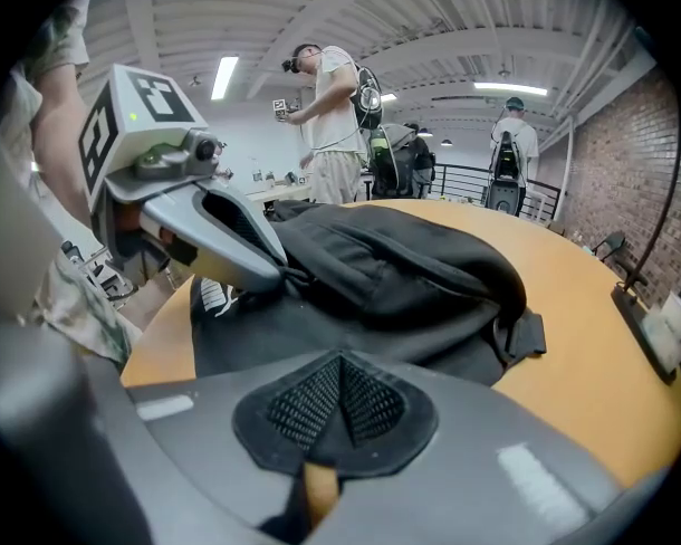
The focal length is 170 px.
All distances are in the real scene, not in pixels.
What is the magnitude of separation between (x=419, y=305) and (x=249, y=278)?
103 mm

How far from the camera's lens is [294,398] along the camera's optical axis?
0.221ft

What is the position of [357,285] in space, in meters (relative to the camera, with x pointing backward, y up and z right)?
(-0.100, -0.008, 0.010)

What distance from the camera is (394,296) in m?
0.091

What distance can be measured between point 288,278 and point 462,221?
16.94 inches

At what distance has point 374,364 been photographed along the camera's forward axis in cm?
8.3

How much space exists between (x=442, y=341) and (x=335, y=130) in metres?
1.025

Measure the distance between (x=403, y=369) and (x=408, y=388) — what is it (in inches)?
0.53

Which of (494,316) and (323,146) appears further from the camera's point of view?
(323,146)

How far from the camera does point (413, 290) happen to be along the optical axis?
8.7cm

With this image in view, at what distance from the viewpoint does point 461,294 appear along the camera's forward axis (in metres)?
0.077

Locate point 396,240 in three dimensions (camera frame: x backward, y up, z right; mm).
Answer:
(-101, 20, 35)

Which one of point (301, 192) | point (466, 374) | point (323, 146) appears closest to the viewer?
point (466, 374)

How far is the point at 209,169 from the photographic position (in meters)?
0.113

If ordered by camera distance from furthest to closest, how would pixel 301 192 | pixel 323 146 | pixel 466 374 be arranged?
pixel 301 192 → pixel 323 146 → pixel 466 374

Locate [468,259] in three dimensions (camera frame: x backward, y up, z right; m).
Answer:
(-0.076, 0.007, 0.067)

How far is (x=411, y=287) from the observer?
0.088m

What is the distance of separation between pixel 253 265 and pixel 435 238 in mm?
113

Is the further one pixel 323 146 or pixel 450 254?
pixel 323 146

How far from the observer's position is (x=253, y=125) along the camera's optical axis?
8.694 feet

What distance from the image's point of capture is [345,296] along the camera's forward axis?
102 mm

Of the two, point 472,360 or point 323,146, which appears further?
point 323,146

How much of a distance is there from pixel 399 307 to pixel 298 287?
0.238ft
